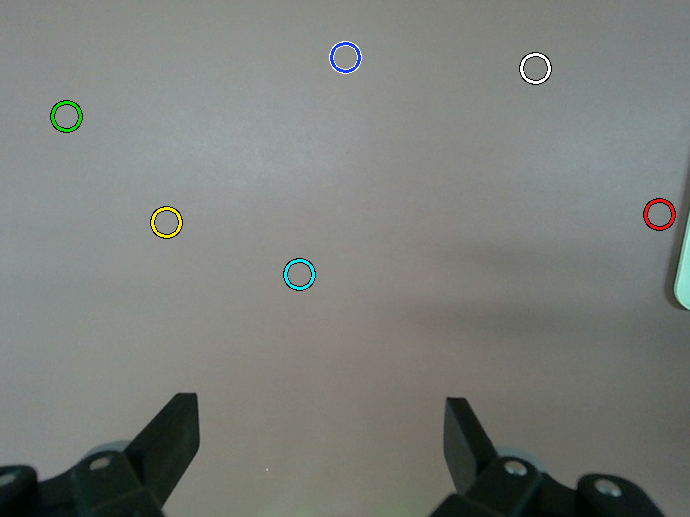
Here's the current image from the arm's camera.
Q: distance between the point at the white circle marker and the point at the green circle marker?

Roughly 66.1 cm.

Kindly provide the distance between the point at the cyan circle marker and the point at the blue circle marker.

I'd say 30.6 cm.

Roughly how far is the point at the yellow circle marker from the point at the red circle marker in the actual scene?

Best guess: 69.5 cm.

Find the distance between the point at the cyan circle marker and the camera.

Roughly 61.4 cm.

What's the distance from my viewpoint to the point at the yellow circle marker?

Roughly 61.6 cm.

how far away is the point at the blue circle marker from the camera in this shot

Close to 56.2 cm.

